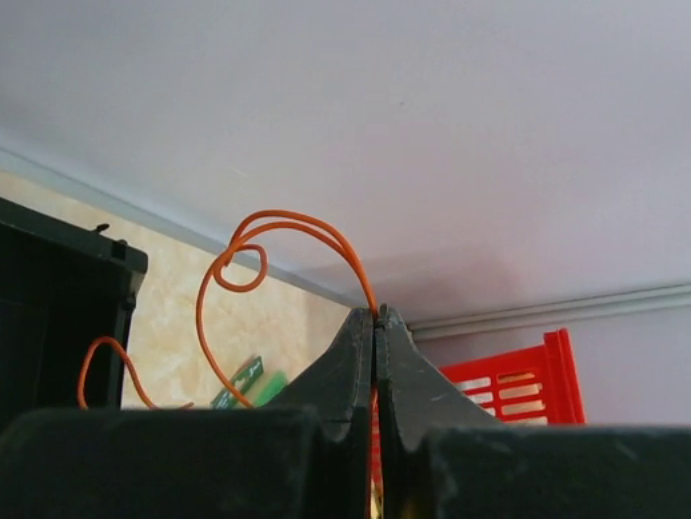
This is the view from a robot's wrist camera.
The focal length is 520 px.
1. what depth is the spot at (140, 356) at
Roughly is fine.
32 cm.
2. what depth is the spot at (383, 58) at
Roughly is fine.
23 cm.
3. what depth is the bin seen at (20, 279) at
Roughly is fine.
22 cm.
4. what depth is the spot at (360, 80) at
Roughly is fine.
25 cm.
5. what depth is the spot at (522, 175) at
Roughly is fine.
36 cm.
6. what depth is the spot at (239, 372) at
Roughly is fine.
41 cm.
